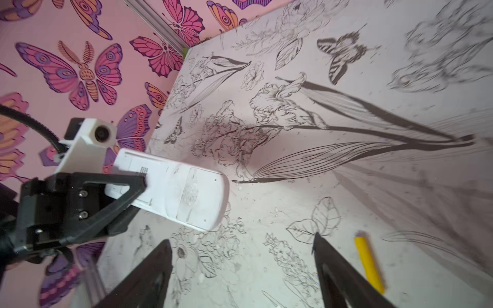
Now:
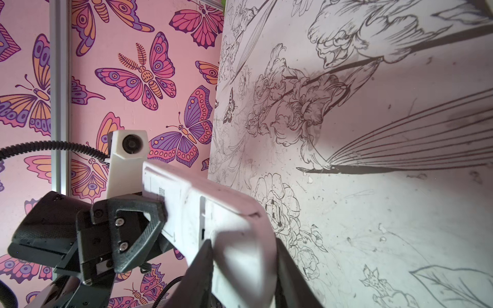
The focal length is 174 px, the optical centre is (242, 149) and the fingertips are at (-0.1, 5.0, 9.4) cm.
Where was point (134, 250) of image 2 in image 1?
[99, 215]
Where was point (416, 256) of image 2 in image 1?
[289, 219]
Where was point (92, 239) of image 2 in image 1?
[45, 206]
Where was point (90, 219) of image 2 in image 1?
[45, 188]
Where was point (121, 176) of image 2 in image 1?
[79, 158]
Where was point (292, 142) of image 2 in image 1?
[231, 164]
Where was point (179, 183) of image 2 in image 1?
[167, 163]
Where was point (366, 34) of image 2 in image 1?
[277, 114]
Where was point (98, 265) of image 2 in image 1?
[41, 234]
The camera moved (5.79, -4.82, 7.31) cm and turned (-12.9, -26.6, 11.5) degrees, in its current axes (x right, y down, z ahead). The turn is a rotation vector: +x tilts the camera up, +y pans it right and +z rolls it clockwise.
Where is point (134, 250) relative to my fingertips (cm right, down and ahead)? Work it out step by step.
Same point in image 1: (99, 215)
Lens distortion: small
Without the rotation = (99, 215) rotated by (12.9, 26.6, -11.5) degrees = (214, 178)
Shift in x = 214 - 134 = 80 px
Pixels from centre = 214 - 242 = -28 px
Depth = (focal length * move right - pixels from centre * move ahead) / shift = (174 * 5.79 - (-28) * 7.31) / 80 = (1007.46 - (-204.68)) / 80 = 1212.14 / 80 = 15.2 cm
Right of the camera ~ -9.4 cm
Down from the camera ~ 8.2 cm
From the fingertips = (right, down, depth) - fingertips = (-9.4, 8.2, 15.2) - (-0.1, 5.0, 9.4) = (-9.3, 3.2, 5.8) cm
Would closing now pinch that exact spot? no
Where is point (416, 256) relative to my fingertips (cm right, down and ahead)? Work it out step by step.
Same point in image 1: (289, 219)
Lens distortion: small
Without the rotation = (289, 219) rotated by (12.9, 26.6, -11.5) degrees = (403, 168)
Shift in y = 168 - 256 = -88 px
Pixels from centre = 168 - 149 = 19 px
Depth = (focal length * move down - pixels from centre * move ahead) / shift = (174 * (-4.82) - 19 * 7.31) / (-88) = (-838.68 - 138.89) / (-88) = -977.57 / (-88) = 11.1 cm
Right of the camera ~ 11.2 cm
Down from the camera ~ 6.4 cm
From the fingertips = (right, down, depth) - fingertips = (11.2, 6.4, 11.1) - (-0.1, 5.0, 9.4) = (11.3, 1.4, 1.7) cm
Would closing now pinch that exact spot? no
